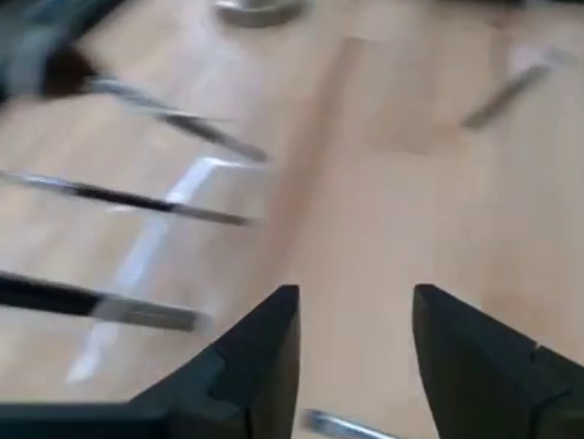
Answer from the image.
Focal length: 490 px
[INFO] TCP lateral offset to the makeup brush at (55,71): left by 0.129 m
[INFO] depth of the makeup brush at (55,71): 0.221 m
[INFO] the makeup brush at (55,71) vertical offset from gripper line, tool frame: up by 0.046 m
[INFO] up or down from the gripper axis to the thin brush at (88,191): down
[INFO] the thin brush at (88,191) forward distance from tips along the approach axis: 0.218 m
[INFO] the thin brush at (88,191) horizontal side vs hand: left
